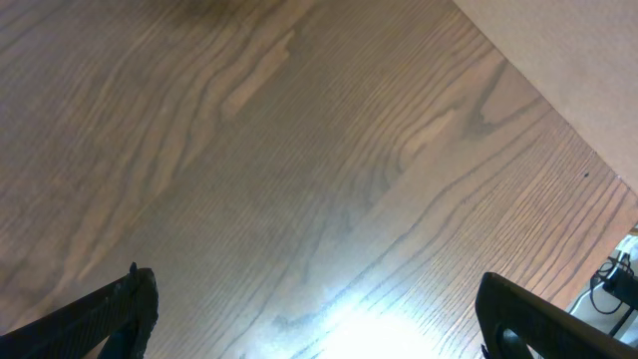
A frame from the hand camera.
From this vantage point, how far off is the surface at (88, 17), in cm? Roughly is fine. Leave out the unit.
33
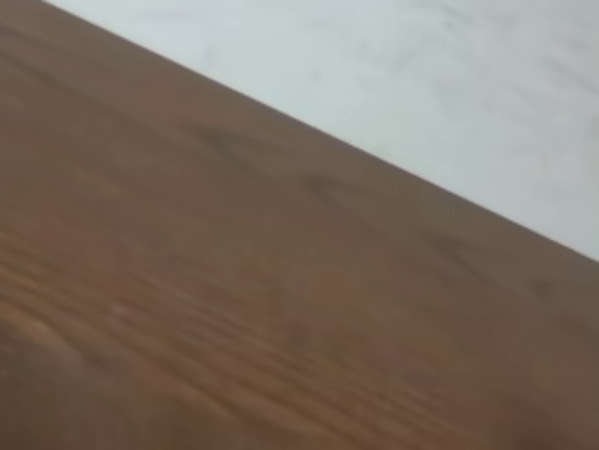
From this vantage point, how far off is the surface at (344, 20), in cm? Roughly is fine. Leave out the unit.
58
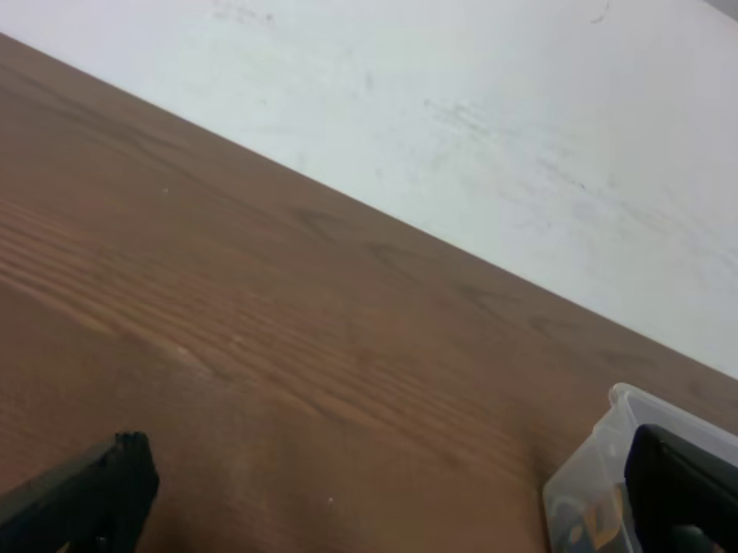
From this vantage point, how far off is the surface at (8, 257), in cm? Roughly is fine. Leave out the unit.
31
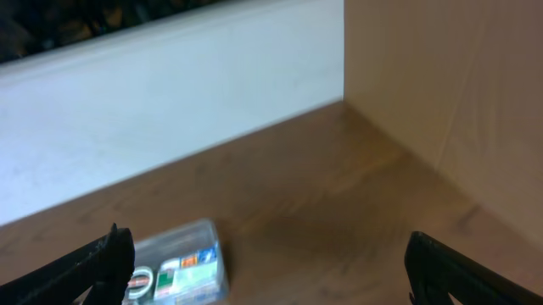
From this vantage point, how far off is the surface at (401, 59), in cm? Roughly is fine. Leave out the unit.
66
